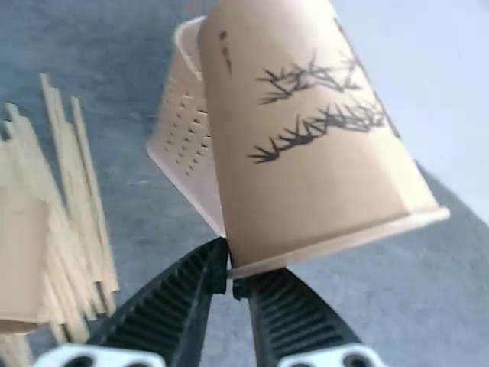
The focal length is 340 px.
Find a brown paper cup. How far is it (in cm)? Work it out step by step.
Position in the image: (23, 212)
Opposite edges: (23, 193), (23, 332)
Span in pixels = 332 − 193 = 139 px
Physical span ≈ 10.1 cm
Distance from the camera = focal length × physical span ÷ span in pixels = 340 × 10.1 ÷ 139 = 24.7 cm
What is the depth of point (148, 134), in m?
0.362
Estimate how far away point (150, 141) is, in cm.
34.6
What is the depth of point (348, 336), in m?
0.082
